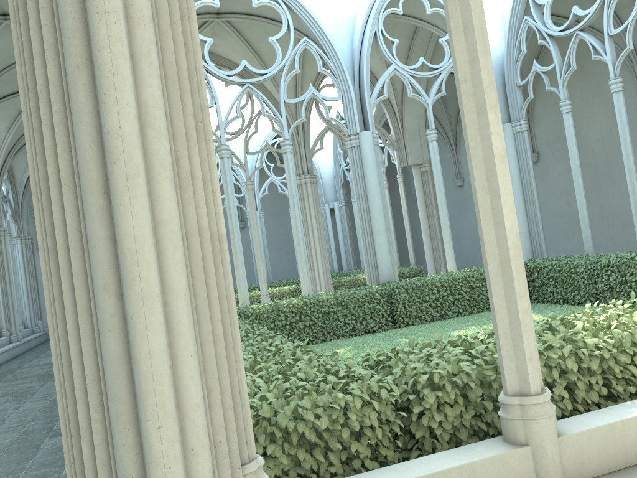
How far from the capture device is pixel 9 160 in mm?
18091

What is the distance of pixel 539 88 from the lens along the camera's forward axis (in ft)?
58.4

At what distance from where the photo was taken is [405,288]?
416 inches

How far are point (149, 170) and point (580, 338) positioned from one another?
2571 millimetres

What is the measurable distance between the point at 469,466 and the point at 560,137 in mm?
16800

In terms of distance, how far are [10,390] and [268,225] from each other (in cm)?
1898

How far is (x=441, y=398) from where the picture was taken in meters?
2.90

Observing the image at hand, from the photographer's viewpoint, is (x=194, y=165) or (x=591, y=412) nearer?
(x=194, y=165)

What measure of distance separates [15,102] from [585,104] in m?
16.9

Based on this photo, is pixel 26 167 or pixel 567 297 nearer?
pixel 567 297

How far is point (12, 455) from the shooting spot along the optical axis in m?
5.78

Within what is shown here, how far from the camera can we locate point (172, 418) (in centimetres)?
190

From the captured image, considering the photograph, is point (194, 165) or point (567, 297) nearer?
point (194, 165)

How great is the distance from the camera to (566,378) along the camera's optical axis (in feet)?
10.4

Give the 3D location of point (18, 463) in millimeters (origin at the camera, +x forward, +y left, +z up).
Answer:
(5455, 2968, -2217)

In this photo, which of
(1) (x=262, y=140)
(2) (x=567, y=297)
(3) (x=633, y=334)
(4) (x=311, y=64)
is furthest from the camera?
(1) (x=262, y=140)

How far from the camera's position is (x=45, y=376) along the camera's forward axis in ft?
37.5

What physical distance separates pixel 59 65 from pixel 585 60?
666 inches

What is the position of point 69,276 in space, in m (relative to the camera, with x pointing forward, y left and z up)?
(2.03, 0.92, -0.14)

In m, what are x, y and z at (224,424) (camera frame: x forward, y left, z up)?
(2.12, 0.36, -0.71)

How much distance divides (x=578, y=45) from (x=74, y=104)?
677 inches

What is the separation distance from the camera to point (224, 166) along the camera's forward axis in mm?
10763

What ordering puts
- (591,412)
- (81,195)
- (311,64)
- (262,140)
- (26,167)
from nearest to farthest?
1. (81,195)
2. (591,412)
3. (311,64)
4. (26,167)
5. (262,140)
